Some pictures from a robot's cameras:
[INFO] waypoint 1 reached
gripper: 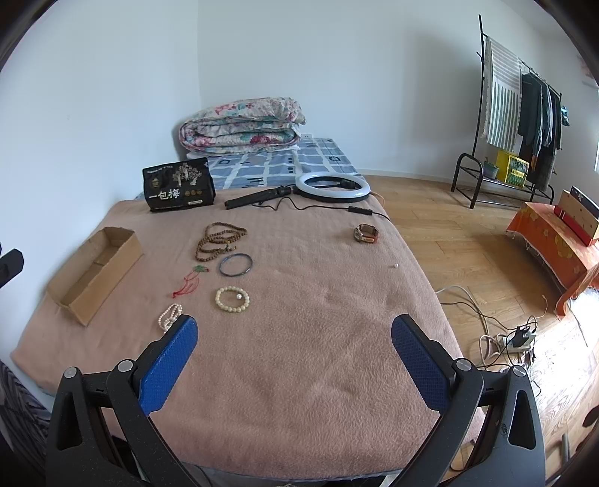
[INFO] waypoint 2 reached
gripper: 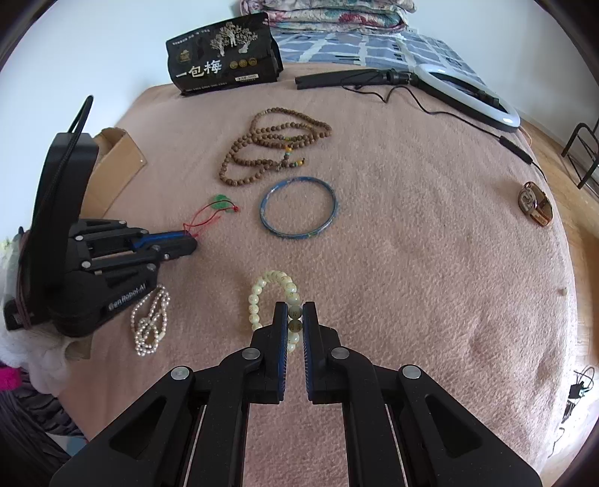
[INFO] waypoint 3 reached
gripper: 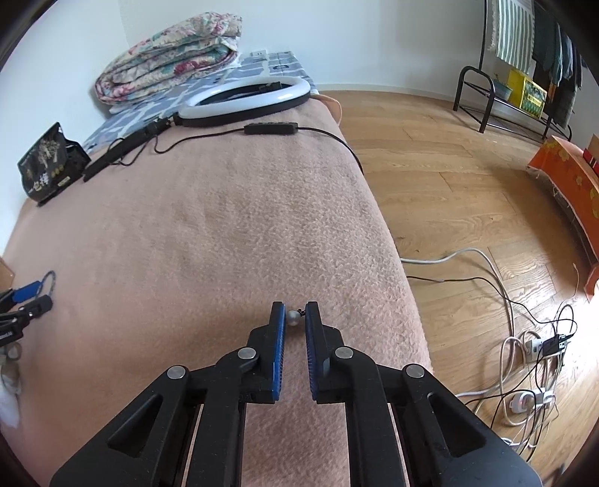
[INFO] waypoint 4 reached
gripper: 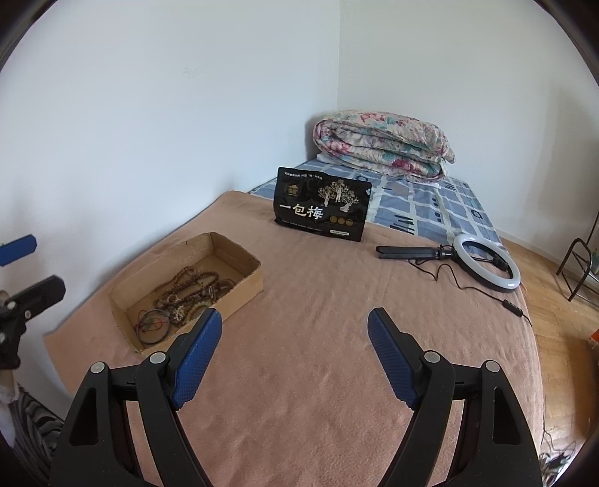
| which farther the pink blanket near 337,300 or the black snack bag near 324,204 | the black snack bag |
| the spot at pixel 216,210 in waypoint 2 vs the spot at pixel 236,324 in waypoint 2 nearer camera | the spot at pixel 236,324 in waypoint 2 |
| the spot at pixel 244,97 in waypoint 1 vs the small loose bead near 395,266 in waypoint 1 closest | the small loose bead near 395,266 in waypoint 1 |
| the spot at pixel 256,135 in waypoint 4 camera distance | 79.4 centimetres |
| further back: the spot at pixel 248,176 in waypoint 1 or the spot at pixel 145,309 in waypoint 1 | the spot at pixel 248,176 in waypoint 1 |
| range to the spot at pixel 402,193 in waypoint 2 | 19.8 centimetres |
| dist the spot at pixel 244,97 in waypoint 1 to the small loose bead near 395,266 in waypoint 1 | 165.0 centimetres |
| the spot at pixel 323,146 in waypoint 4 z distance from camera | 112.3 centimetres |
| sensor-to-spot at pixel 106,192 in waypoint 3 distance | 25.2 centimetres |
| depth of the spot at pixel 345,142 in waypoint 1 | 166.7 centimetres |
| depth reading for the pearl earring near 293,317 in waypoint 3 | 12.7 centimetres |
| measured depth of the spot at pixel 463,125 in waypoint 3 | 94.2 centimetres |
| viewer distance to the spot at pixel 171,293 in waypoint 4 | 39.3 centimetres |
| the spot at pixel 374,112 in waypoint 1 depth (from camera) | 150.1 centimetres |
